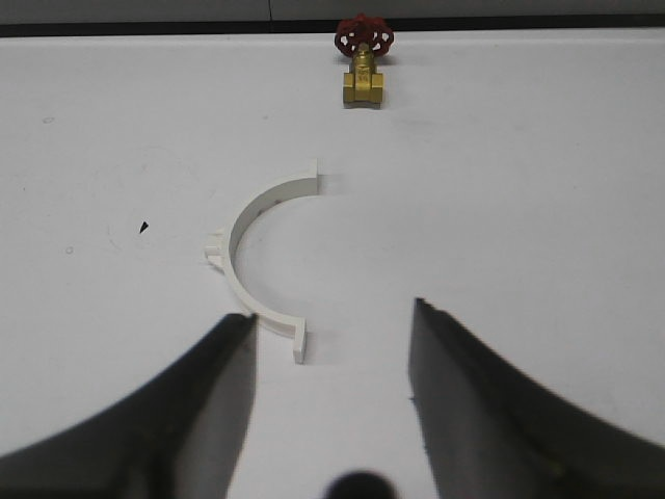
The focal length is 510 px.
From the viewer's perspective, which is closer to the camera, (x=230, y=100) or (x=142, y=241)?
(x=142, y=241)

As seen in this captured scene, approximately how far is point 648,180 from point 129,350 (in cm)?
39.1

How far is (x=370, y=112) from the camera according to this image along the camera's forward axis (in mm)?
439

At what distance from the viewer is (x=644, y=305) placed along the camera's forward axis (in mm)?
332

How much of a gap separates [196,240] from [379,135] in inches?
6.73

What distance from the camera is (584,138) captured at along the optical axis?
1.370 ft

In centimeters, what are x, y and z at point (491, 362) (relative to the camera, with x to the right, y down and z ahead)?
(2.9, 2.5, 9.3)

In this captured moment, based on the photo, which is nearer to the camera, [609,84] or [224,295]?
[224,295]

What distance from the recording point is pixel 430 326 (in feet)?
0.360

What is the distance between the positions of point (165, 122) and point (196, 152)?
4.6 cm

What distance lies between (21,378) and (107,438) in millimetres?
293

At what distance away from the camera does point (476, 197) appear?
1.263 ft

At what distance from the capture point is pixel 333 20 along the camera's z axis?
1.642ft

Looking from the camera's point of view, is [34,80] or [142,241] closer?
[142,241]

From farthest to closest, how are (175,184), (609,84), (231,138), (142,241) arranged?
1. (609,84)
2. (231,138)
3. (175,184)
4. (142,241)

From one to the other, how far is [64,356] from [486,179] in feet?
1.039

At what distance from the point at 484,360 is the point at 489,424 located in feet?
0.055

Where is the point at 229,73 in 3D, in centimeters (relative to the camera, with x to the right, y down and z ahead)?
(-9.6, -14.0, 46.8)

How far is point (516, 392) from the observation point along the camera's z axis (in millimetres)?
82

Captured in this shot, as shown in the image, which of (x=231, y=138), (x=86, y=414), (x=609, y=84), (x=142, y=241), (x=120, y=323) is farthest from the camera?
(x=609, y=84)

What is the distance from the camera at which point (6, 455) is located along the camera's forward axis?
0.214 feet

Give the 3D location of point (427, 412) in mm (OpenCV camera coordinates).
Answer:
(20, 39, 107)

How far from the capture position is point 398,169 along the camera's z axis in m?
0.402
